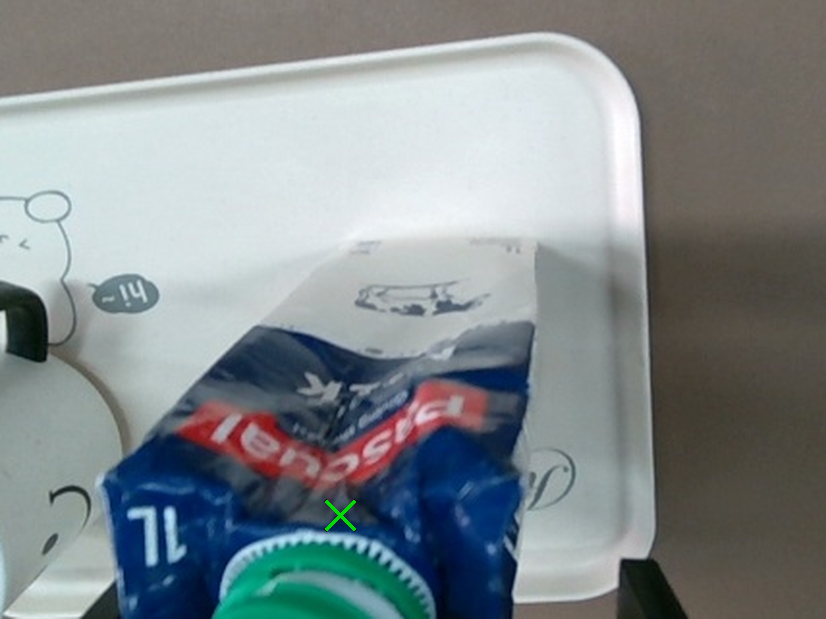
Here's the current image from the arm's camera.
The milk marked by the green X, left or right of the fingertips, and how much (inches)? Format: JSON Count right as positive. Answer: {"right_in": -0.2}
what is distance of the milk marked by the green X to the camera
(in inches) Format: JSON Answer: {"answer_in": 4.0}
